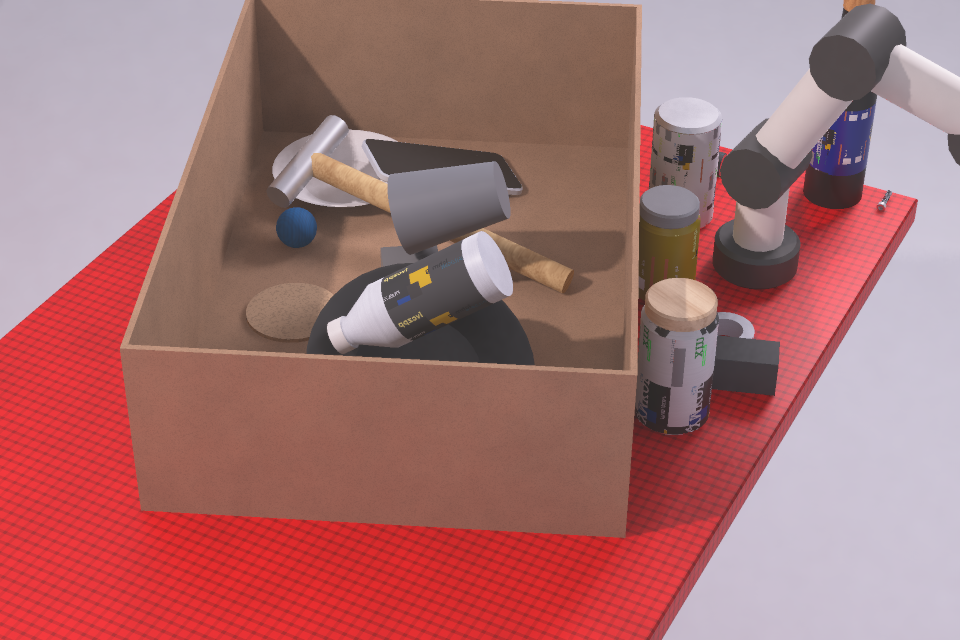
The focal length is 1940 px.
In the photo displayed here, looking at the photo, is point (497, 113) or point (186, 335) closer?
point (186, 335)

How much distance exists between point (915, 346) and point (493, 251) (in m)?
1.52

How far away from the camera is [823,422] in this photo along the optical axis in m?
2.84

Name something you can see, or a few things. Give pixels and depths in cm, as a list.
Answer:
- ball (296, 227): 187.4 cm

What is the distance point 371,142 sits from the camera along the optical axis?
77.08 inches

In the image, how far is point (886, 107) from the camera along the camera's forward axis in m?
3.55

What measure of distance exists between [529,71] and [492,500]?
0.60 metres

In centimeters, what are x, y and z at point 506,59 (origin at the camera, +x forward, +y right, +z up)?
(200.0, 2.7, 26.9)

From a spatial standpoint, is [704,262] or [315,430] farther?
[704,262]

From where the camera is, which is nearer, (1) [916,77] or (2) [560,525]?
(2) [560,525]

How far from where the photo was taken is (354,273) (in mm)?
1868

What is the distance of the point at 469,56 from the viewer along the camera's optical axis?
200.1cm

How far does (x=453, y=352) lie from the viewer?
1698mm

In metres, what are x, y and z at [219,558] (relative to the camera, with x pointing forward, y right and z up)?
(1.558, -0.210, -0.192)

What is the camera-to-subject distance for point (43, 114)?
350.8cm

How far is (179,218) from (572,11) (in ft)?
1.67

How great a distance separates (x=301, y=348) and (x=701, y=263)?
406 mm

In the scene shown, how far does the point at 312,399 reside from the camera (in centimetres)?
151.7
